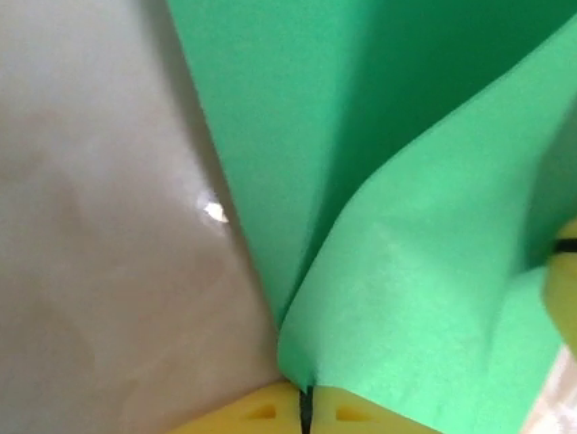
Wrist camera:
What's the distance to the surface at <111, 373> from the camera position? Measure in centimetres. The surface at <111, 373> sits about 7.2 centimetres away.
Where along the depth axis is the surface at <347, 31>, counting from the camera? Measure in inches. 2.7 inches or so.
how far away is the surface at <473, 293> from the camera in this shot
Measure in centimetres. 11.0 centimetres from the camera.
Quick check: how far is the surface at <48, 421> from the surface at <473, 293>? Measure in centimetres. Around 8.1 centimetres.
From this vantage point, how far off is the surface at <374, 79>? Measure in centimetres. That's 7.5 centimetres.
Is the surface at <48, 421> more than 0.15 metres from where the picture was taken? Nope.
